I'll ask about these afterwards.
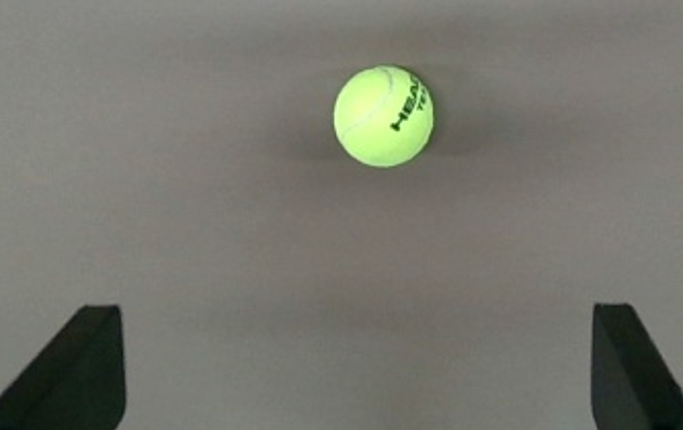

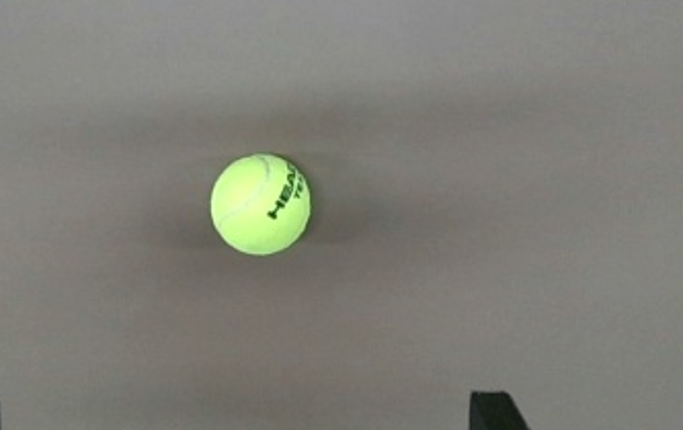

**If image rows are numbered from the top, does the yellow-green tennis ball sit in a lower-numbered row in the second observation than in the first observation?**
No.

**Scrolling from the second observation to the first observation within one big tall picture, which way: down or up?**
Down.

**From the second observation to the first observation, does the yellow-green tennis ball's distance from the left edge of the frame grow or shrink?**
Grow.

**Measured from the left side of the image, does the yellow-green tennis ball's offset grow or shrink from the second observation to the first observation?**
Grow.

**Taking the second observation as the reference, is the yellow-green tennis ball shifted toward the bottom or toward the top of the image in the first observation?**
Toward the top.

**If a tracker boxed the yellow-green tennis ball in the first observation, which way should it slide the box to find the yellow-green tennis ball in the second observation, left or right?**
Left.

